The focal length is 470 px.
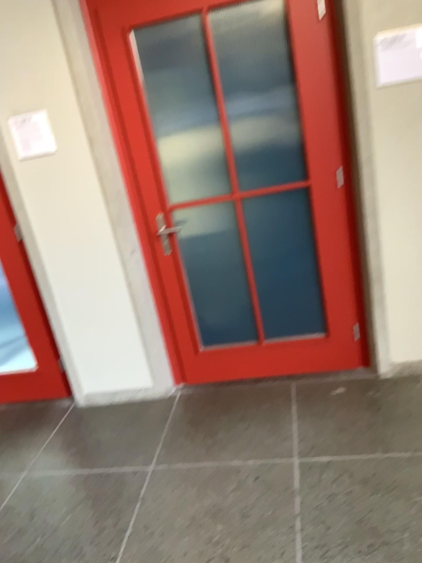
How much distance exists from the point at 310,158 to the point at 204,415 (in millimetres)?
1464

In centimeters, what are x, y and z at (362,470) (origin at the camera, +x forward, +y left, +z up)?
(199, -64, -80)

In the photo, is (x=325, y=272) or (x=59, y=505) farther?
(x=325, y=272)

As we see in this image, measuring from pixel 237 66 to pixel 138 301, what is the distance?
1.34 meters

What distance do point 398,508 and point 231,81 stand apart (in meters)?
2.01

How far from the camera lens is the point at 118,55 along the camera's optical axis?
2318 mm

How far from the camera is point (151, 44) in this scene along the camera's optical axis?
10.8 ft

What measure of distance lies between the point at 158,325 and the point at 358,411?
1199mm

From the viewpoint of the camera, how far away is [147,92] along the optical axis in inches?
133

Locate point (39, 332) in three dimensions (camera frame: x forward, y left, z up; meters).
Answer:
(2.95, 1.07, -0.32)

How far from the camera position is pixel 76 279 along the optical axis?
270 centimetres

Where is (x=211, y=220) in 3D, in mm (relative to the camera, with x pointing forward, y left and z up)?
(3494, 6, 442)

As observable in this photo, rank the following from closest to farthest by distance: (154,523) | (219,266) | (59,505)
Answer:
(154,523) < (59,505) < (219,266)

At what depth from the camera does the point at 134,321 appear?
8.99 ft

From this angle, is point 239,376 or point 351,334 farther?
point 239,376

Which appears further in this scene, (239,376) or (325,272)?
(239,376)

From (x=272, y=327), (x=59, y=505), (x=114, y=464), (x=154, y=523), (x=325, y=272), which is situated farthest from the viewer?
(x=272, y=327)

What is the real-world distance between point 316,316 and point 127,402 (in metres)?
1.23

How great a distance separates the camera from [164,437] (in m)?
2.46

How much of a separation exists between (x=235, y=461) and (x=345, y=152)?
1589mm

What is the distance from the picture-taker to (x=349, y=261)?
2.54 metres

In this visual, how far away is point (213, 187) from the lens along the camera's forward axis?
3465mm

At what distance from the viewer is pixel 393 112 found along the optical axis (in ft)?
7.18
